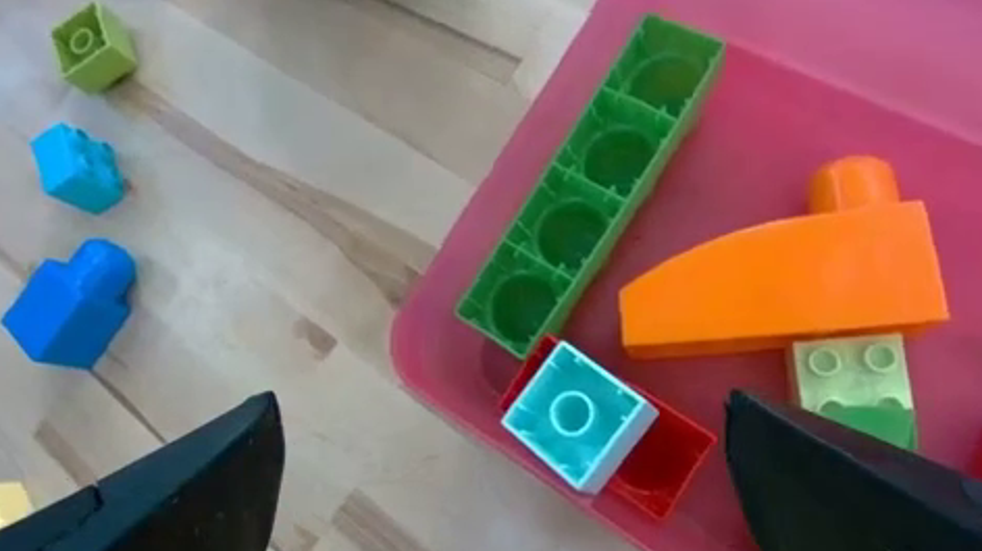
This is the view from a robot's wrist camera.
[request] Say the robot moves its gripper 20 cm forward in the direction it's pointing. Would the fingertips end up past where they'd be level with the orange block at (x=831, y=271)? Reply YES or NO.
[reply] YES.
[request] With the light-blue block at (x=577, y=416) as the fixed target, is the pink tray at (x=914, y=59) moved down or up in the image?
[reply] Down.
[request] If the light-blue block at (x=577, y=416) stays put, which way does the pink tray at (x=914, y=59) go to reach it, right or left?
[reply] Left.
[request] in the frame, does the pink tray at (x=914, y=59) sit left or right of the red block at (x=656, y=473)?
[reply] Right.
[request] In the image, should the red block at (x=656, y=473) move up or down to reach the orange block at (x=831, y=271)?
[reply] Up.
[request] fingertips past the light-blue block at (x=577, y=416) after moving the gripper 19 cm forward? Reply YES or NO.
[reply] YES.
